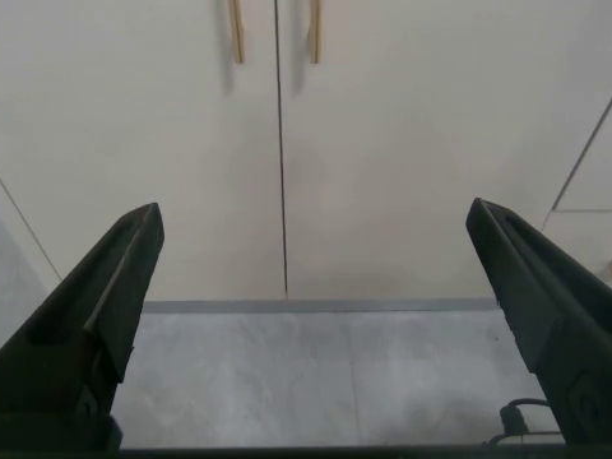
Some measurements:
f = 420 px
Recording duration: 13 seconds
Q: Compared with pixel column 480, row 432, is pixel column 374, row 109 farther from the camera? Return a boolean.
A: False
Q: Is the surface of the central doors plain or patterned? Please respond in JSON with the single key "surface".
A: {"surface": "plain"}
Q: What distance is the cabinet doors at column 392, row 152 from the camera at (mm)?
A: Approximately 547 mm.
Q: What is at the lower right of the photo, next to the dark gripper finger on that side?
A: A black cable
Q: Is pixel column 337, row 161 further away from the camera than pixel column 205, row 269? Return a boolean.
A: False
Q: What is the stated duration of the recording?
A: The stated duration of the recording is 13 seconds.
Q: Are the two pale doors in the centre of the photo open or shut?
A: Shut
